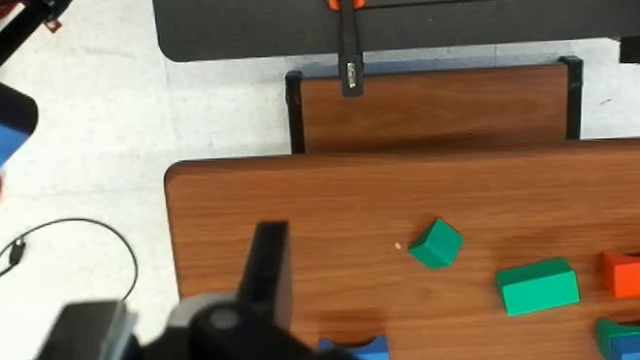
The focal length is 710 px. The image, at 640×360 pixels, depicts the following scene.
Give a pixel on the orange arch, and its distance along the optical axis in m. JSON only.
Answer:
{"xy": [638, 277], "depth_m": 0.574}

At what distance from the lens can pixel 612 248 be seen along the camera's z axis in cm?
58.7

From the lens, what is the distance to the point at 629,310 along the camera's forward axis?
0.603 meters

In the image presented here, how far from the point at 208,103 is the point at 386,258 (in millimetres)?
894

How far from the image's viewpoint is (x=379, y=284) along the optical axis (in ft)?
1.994

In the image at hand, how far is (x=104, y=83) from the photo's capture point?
142.6cm

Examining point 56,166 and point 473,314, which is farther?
point 56,166

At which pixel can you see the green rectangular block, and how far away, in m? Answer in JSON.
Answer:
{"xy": [539, 288], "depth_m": 0.583}

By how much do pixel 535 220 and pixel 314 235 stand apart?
185mm

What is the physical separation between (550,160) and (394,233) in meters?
0.142

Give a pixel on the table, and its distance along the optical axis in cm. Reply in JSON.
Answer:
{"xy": [326, 203], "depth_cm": 58.9}

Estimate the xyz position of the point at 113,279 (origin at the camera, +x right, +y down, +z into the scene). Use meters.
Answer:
(-0.438, 0.213, 1.560)

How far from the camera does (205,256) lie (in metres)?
0.609

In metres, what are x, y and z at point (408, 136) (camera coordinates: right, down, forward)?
(0.154, -0.076, 1.222)

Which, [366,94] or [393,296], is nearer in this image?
[393,296]

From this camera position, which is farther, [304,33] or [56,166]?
[56,166]

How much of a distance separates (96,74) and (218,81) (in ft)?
0.785

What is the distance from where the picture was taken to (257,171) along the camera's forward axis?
23.25 inches

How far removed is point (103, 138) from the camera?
1.462 metres

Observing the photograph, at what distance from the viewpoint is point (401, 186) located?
22.90 inches
